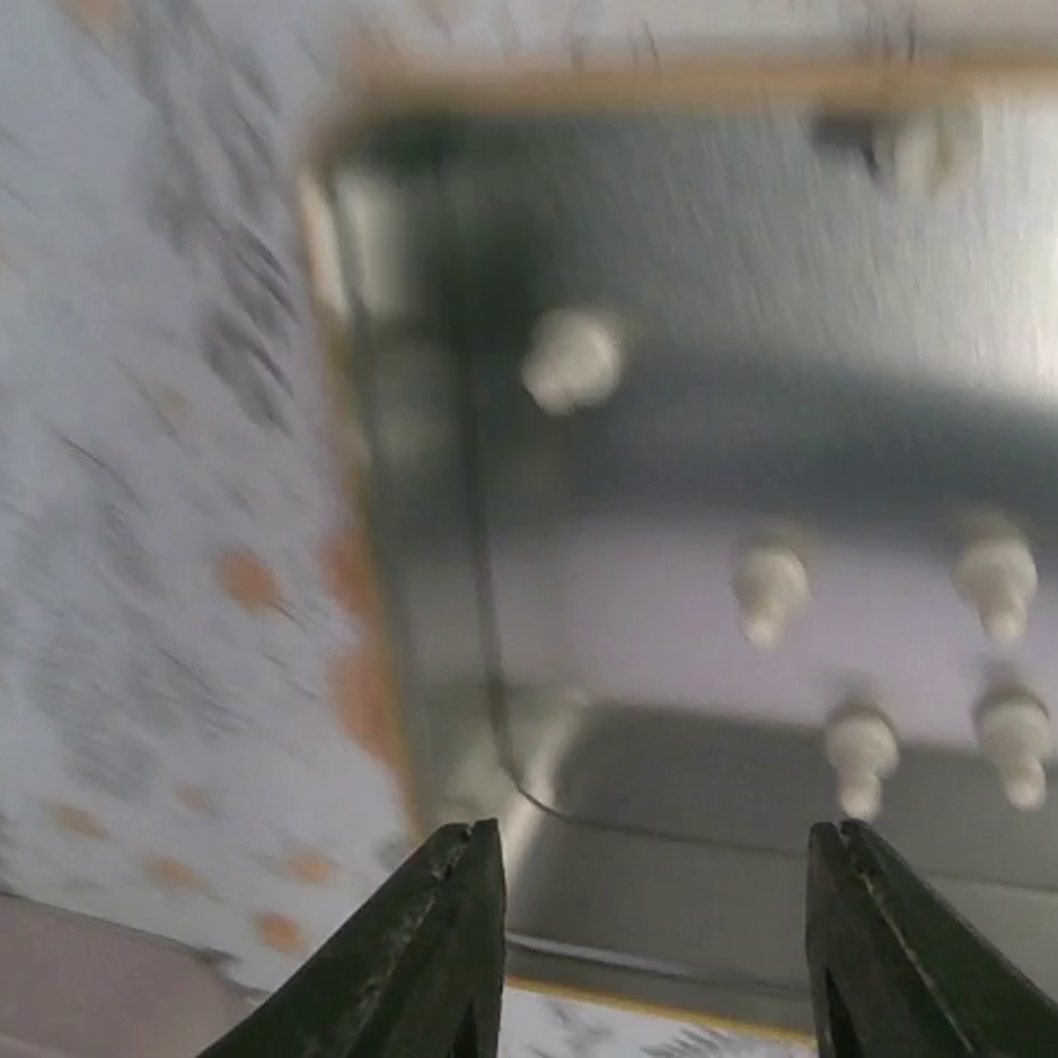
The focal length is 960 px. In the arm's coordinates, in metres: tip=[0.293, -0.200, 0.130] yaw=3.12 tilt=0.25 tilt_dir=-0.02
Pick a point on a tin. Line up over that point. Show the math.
Tin: at (360, 441)
Spot straight below the gripper: (789, 460)
Offset right in the image ≈ -0.067 m
Offset up in the image ≈ 0.018 m
Image right, in the arm's axes = (cos(yaw), sin(yaw)) = (cos(3.12), sin(3.12)) = (-1.000, 0.022)
Image up, in the arm's axes = (-sin(yaw), cos(yaw)) = (-0.022, -1.000)
Move = offset right × image right + offset up × image up = -0.067 × (-1.000, 0.022) + 0.018 × (-0.022, -1.000) = (0.067, -0.019) m
Goal = tip + move = (0.293, -0.200) + (0.067, -0.019) = (0.360, -0.219) m
Length of the move = √(0.067² + (-0.019)²) = 0.070 m
Lined up before moving (within 0.02 m)? 0.070 ≥ 0.02, so no
